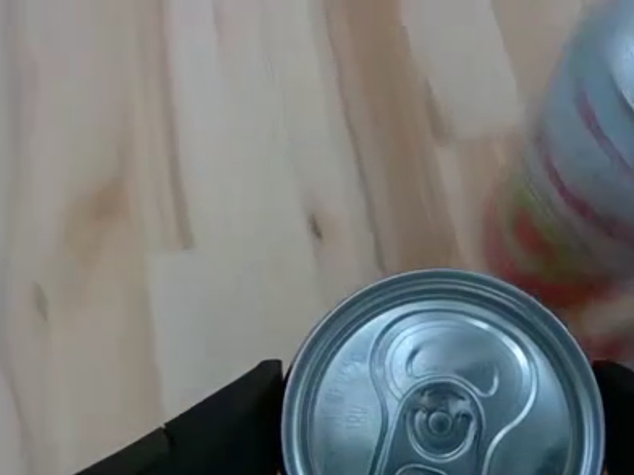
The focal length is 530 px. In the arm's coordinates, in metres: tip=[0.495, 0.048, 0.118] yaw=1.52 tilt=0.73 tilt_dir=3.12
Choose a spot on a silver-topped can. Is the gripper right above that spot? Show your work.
Silver-topped can: at (442, 409)
Spot straight below the gripper: (439, 389)
Offset right in the picture ≈ -0.002 m
Offset up in the picture ≈ -0.008 m
Picture right, in the arm's axes = (cos(yaw), sin(yaw)) = (cos(1.52), sin(1.52)) = (0.051, 0.999)
Picture up, in the arm's axes = (-sin(yaw), cos(yaw)) = (-0.999, 0.051)
Move = offset right × picture right + offset up × picture up = -0.002 × (0.051, 0.999) + (-0.008) × (-0.999, 0.051) = (0.008, -0.002) m
Target = tip + move = (0.495, 0.048) + (0.008, -0.002) = (0.503, 0.046) m
Length of the move = √(0.008² + (-0.002)²) = 0.008 m
Lined up (within 0.02 m)? 0.008 < 0.02, so yes
